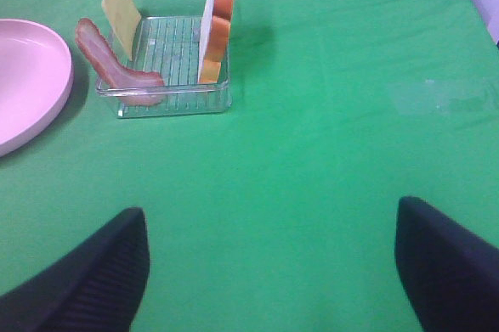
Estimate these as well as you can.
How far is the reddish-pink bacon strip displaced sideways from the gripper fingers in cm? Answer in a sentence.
For the fingers to line up with the reddish-pink bacon strip, the hand should shift 16.4cm to the left.

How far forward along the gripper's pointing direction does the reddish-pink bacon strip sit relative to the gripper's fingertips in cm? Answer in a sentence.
For the fingertips to be even with the reddish-pink bacon strip, the arm must advance 32.3cm.

